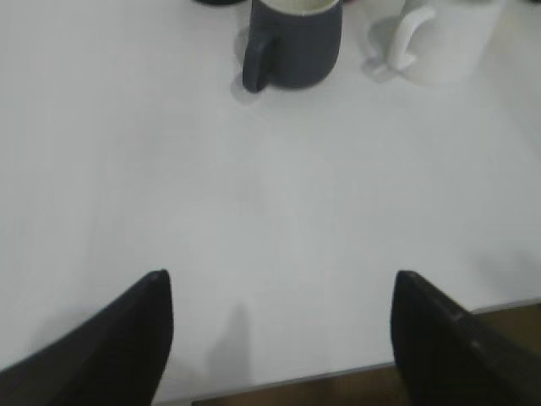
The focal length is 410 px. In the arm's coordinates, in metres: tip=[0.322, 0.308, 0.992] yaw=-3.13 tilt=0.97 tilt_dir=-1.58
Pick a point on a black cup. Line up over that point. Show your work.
Black cup: at (296, 34)
Going straight down, the gripper lands at: (264, 392)
Error right in the picture ≈ 0.020 m
Error up in the picture ≈ 0.254 m
Picture right, in the arm's axes = (cos(yaw), sin(yaw)) = (cos(-3.13), sin(-3.13)) = (-1.000, -0.012)
Picture up, in the arm's axes = (-sin(yaw), cos(yaw)) = (0.012, -1.000)
Move = error right × picture right + error up × picture up = 0.020 × (-1.000, -0.012) + 0.254 × (0.012, -1.000) = (-0.017, -0.254) m
Goal = tip + move = (0.322, 0.308) + (-0.017, -0.254) = (0.305, 0.054) m
Length of the move = √((-0.017)² + (-0.254)²) = 0.255 m
Lined up already (within 0.02 m)? 0.255 ≥ 0.02, so no
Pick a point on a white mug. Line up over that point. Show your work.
White mug: at (442, 35)
Going straight down, the gripper lands at: (264, 392)
Error right in the picture ≈ 0.153 m
Error up in the picture ≈ 0.283 m
Picture right, in the arm's axes = (cos(yaw), sin(yaw)) = (cos(-3.13), sin(-3.13)) = (-1.000, -0.012)
Picture up, in the arm's axes = (-sin(yaw), cos(yaw)) = (0.012, -1.000)
Move = error right × picture right + error up × picture up = 0.153 × (-1.000, -0.012) + 0.283 × (0.012, -1.000) = (-0.150, -0.285) m
Goal = tip + move = (0.322, 0.308) + (-0.150, -0.285) = (0.172, 0.023) m
Length of the move = √((-0.150)² + (-0.285)²) = 0.322 m
Lined up already (within 0.02 m)? 0.322 ≥ 0.02, so no
